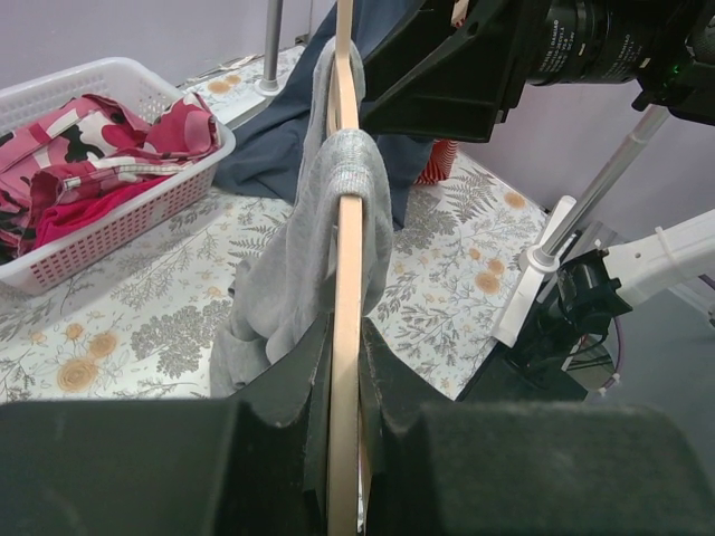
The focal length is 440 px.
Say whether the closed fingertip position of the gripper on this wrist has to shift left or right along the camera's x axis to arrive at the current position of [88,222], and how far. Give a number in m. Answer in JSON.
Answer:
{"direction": "left", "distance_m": 0.273}

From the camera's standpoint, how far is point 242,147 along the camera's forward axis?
0.721 m

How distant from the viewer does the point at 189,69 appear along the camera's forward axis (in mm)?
837

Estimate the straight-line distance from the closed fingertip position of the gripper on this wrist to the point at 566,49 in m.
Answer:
0.240

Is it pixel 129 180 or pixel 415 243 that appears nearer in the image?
pixel 129 180

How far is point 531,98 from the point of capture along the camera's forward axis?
0.757m

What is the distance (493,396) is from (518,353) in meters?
0.078

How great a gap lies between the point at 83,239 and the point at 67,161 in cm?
18.3

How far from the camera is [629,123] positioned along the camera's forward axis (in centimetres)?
68.3

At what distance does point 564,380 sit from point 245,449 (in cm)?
65.9

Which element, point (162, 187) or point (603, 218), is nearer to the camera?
point (162, 187)

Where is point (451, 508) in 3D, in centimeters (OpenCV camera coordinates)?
(0.8, 1.8, 3.3)

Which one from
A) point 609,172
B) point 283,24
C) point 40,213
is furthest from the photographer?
point 283,24

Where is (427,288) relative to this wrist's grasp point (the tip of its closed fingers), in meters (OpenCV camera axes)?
(0.118, 0.007, 0.502)

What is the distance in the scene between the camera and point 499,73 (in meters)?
0.252

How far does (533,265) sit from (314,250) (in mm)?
606

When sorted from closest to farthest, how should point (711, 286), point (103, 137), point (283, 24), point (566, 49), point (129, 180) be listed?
point (566, 49), point (129, 180), point (103, 137), point (711, 286), point (283, 24)

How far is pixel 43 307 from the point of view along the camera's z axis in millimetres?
519

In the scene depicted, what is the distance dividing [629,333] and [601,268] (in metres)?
0.228

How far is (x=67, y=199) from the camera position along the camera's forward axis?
1.452ft

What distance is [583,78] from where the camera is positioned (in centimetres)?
29.3

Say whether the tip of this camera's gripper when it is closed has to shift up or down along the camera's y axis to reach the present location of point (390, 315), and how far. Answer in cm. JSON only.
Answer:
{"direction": "down", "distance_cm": 4.2}

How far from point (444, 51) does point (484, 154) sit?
2.233ft

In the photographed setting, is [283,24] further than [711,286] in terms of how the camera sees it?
Yes

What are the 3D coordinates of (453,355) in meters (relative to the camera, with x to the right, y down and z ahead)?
(0.141, 0.113, 0.594)

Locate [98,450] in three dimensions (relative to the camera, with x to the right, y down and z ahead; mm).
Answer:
(-18, 13, 31)

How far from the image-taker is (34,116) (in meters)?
0.595
